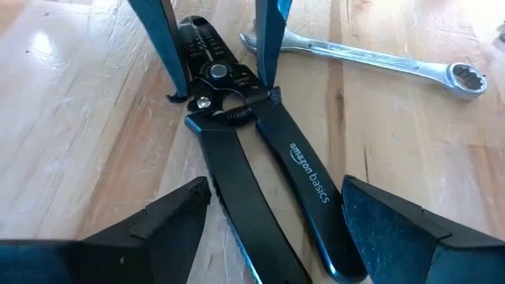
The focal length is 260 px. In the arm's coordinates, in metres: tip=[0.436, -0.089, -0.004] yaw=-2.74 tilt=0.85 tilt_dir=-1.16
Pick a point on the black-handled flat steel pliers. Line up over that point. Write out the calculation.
Black-handled flat steel pliers: at (298, 158)
Spot straight below the gripper: (277, 191)
Offset right in the picture ~ 0.010 m
Offset up in the picture ~ 0.013 m
Picture right, in the arm's axes = (cos(yaw), sin(yaw)) = (cos(-2.74), sin(-2.74)) = (-0.920, -0.391)
Picture up, in the arm's axes = (-sin(yaw), cos(yaw)) = (0.391, -0.920)
Move = offset right * picture right + offset up * picture up = 0.010 * (-0.920, -0.391) + 0.013 * (0.391, -0.920) = (-0.004, -0.016) m
Target = tip + move = (0.436, -0.089) + (-0.004, -0.016) = (0.432, -0.105) m
Length of the move = sqrt((-0.004)**2 + (-0.016)**2) = 0.016 m
Lined up already (within 0.02 m)? 0.016 < 0.02, so yes
